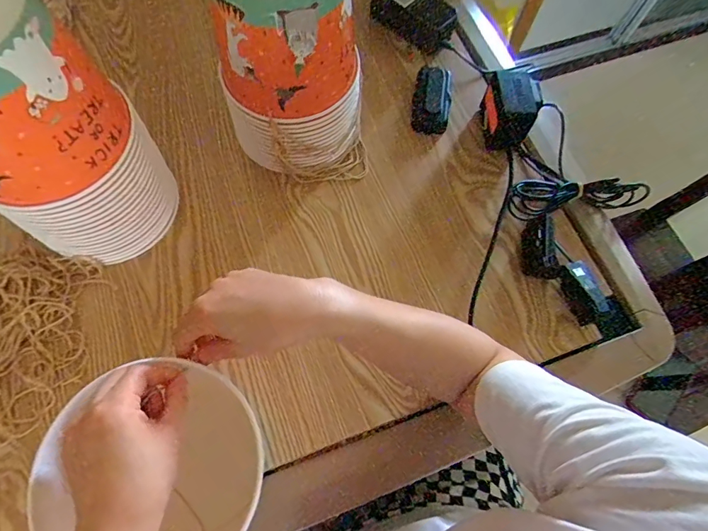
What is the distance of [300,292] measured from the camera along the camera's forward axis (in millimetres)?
317

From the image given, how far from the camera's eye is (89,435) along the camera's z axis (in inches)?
10.55

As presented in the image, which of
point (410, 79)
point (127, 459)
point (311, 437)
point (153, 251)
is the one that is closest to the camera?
point (127, 459)

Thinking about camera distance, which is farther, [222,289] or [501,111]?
[501,111]

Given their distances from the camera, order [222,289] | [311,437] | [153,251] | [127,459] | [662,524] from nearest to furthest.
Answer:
1. [662,524]
2. [127,459]
3. [222,289]
4. [311,437]
5. [153,251]

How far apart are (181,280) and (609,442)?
1.464ft

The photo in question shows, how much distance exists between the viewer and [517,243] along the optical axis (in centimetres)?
53.7

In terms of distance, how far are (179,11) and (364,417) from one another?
2.167ft

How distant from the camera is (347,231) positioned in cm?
54.3

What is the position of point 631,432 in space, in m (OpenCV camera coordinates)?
(0.182, 0.110, 0.281)

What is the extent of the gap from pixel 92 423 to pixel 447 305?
0.369 m

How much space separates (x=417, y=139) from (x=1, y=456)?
0.597 m

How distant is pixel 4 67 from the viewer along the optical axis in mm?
291

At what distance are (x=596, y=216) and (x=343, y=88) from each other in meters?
0.374

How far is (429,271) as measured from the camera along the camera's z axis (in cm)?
52.4

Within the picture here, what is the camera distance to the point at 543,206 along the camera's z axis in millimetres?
540

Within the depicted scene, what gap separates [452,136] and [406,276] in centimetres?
22.5

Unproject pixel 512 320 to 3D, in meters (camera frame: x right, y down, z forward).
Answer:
(0.189, 0.066, 0.513)

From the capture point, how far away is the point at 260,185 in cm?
56.3

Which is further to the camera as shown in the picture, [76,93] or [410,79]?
[410,79]

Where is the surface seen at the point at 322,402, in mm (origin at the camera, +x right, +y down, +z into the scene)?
(-34, 149, 466)

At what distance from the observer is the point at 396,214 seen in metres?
0.558

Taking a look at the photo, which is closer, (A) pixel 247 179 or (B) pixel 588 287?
(B) pixel 588 287
